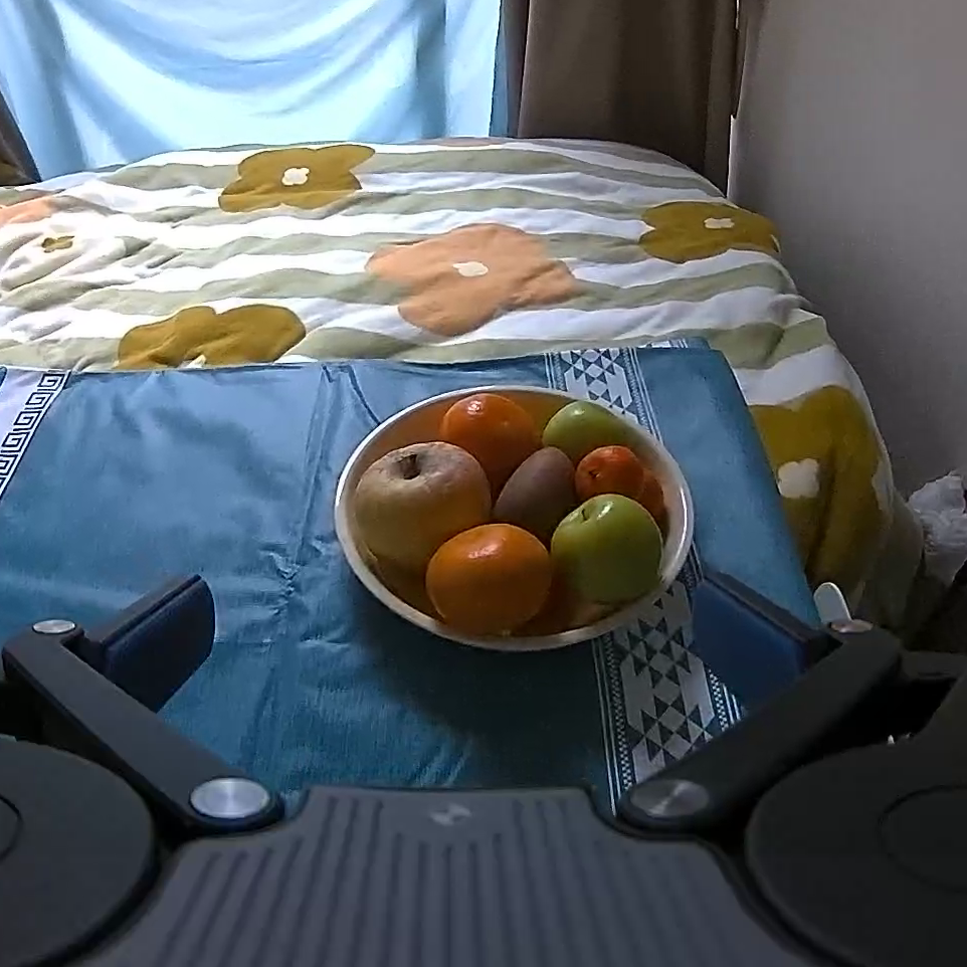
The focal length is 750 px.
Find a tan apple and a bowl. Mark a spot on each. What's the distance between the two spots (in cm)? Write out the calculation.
Tan apple: pixel (417, 496), depth ~ 38.0 cm
Bowl: pixel (680, 537), depth ~ 39.8 cm
Gap across the image ~ 14.6 cm
Depth gap = 39.8 - 38.0 = 1.8 cm
Straight-line distance = sqrt(gap across the image**2 + depth gap**2) = sqrt(14.6**2 + 1.8**2) = 14.7 cm
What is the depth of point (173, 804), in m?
0.057
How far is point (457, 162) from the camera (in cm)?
134.6
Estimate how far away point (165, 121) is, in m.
1.670
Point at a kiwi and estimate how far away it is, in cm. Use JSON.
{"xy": [535, 500], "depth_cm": 40.4}
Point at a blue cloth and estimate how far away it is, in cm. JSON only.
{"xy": [317, 10], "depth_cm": 155.2}
